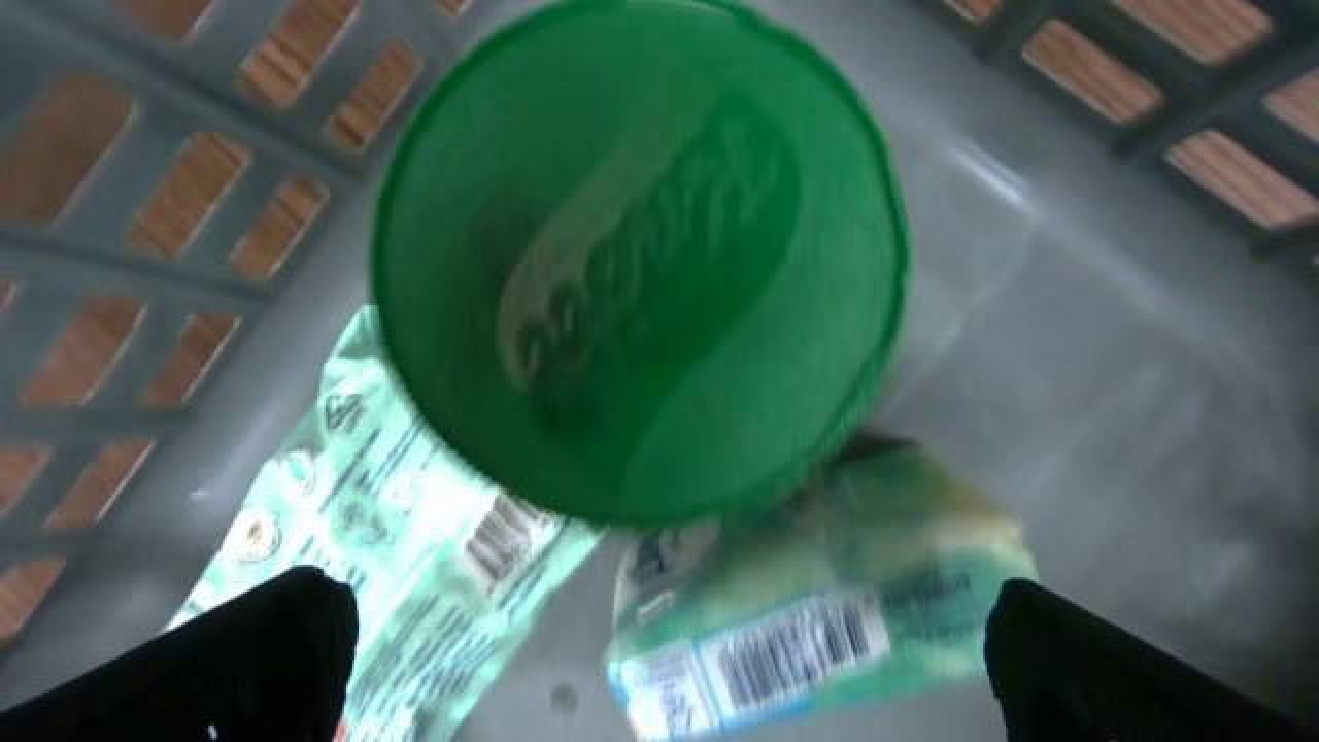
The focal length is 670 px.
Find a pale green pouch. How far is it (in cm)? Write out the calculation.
Pixel: (367, 506)
Edges: (268, 462), (526, 632)
Size in pixels = √((526 − 268)² + (632 − 462)²) = 309 px
True size ≈ 6.9 cm
Distance from the camera = focal length × true size / size in pixels = 670 × 6.9 / 309 = 15.0 cm
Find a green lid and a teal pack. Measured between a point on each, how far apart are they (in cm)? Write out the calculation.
Green lid: at (639, 258), depth ≈ 8.1 cm
Teal pack: at (808, 609), depth ≈ 11.5 cm
Gap in the image plane ≈ 6.1 cm
Depth gap = 11.5 − 8.1 = 3.4 cm
Total distance = √(gap in the image plane² + depth gap²) = √(6.1² + 3.4²) = 7.0 cm
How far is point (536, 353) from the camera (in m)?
0.08
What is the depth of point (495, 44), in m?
0.08
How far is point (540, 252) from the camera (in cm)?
8.2
